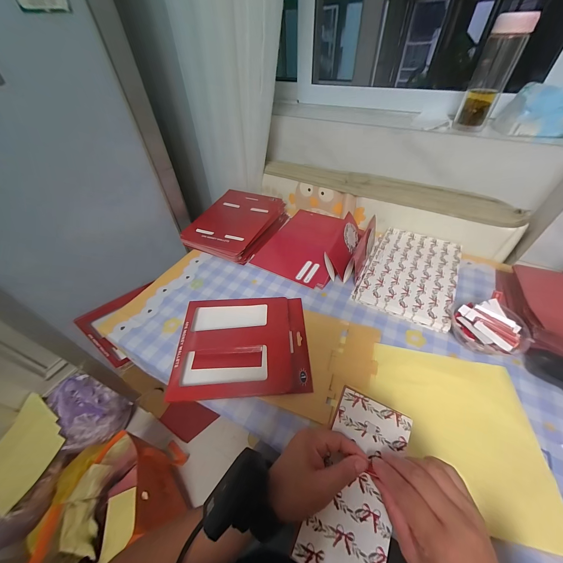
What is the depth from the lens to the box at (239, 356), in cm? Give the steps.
Edge pixels: (166, 387), (313, 386)
Physical span across the view ≈ 27.1 cm
Span in the image = √((313 - 166)² + (387 - 386)²) = 147 px
Focal length ≈ 240 px
Distance = focal length · physical span / span in the image = 240 · 27.1 / 147 = 44.2 cm
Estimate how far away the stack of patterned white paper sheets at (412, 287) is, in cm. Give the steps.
Edge pixels: (362, 268), (454, 299)
Physical span across the view ≈ 22.2 cm
Span in the image = √((454 - 362)² + (299 - 268)²) = 97 px
Distance = focal length · physical span / span in the image = 240 · 22.2 / 97 = 54.9 cm
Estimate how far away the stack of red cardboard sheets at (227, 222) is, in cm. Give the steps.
Edge pixels: (181, 239), (284, 204)
Physical span across the view ≈ 31.2 cm
Span in the image = √((284 - 181)² + (239 - 204)²) = 109 px
Distance = focal length · physical span / span in the image = 240 · 31.2 / 109 = 68.7 cm
